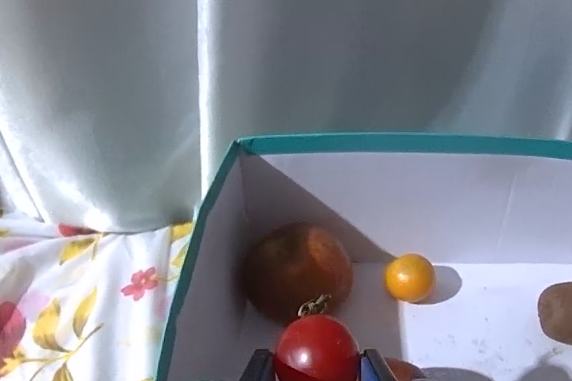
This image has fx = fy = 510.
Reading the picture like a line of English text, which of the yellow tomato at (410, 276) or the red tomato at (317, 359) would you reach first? The red tomato
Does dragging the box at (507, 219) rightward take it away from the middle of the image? Yes
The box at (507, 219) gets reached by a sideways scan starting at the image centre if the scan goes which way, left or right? Right
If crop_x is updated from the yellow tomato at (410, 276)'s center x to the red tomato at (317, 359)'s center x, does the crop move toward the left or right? Left
